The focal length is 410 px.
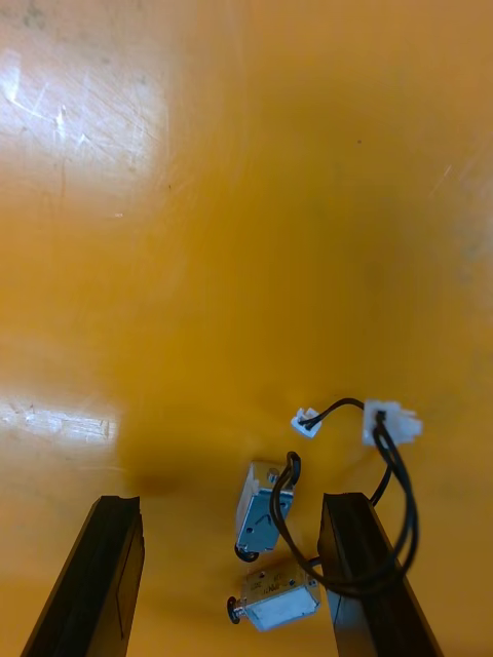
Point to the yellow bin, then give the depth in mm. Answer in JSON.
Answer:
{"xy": [309, 206], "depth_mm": 85}

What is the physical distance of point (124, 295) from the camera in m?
0.091

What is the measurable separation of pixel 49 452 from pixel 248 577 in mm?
71

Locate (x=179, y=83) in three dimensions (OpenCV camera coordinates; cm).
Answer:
(-1.1, -4.5, 7.7)

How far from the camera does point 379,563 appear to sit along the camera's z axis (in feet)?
0.254

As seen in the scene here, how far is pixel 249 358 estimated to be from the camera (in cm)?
9.7

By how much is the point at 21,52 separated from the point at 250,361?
0.078 meters

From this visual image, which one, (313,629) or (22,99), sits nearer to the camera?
(22,99)

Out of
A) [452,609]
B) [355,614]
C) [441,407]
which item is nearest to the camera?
[355,614]

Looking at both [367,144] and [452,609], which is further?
[452,609]

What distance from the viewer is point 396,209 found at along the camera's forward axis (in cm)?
8.6

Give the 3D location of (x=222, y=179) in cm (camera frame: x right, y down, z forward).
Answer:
(-0.3, -2.9, 8.3)

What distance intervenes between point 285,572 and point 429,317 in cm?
8.5

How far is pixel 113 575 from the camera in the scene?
0.077m

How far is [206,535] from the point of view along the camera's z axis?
0.381 ft

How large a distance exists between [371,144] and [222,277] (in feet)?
0.135

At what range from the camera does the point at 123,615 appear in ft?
0.272

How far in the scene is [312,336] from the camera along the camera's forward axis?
95 mm
